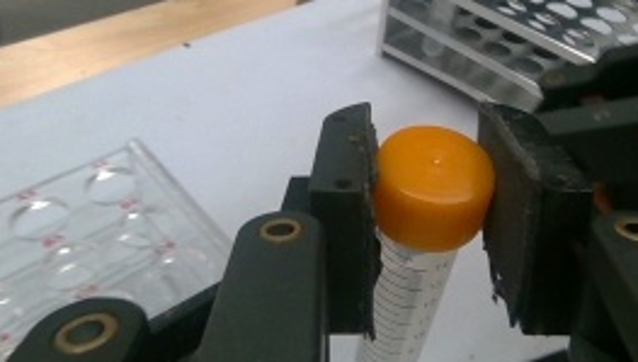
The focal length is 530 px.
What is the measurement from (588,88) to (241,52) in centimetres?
28.5

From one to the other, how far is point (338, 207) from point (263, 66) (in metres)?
0.311

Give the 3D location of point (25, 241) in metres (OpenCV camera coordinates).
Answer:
(-0.092, 0.019, 0.177)

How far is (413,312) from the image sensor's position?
10.6cm

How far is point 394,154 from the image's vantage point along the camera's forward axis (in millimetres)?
92

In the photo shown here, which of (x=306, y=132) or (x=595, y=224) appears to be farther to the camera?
(x=306, y=132)

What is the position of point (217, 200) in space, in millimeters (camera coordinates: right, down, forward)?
(-52, 10, 285)

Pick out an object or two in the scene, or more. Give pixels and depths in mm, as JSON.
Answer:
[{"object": "orange cap", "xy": [435, 181], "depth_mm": 88}]

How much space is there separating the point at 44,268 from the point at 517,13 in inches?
10.79

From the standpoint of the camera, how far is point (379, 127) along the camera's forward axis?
0.332 metres

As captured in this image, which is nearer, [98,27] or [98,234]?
[98,234]

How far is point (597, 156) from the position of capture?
0.389 ft

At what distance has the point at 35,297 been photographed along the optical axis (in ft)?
0.536

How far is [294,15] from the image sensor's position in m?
0.425

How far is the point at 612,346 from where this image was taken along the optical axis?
66 millimetres

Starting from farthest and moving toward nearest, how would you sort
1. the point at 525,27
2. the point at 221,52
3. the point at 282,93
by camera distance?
the point at 221,52, the point at 282,93, the point at 525,27

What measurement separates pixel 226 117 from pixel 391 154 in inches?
9.92

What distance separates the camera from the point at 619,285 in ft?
0.195
